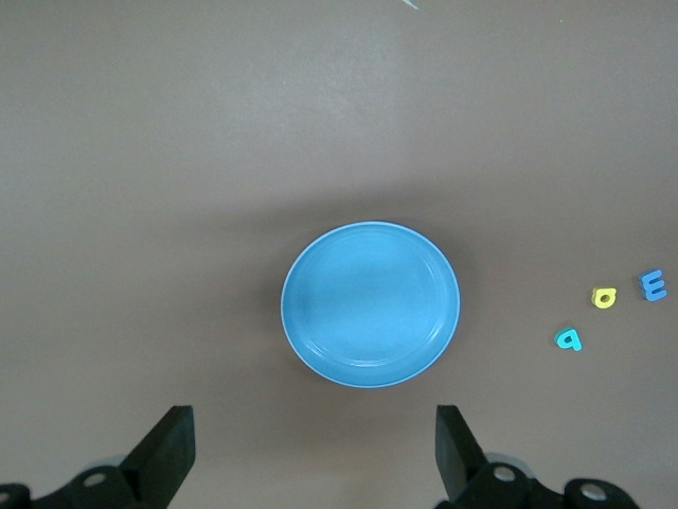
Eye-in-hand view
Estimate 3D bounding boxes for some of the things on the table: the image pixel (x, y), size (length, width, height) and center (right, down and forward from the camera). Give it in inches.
blue plate: [367, 304]; [7.6, 7.4, 0.8]; [1.3, 2.3, 18.3] in

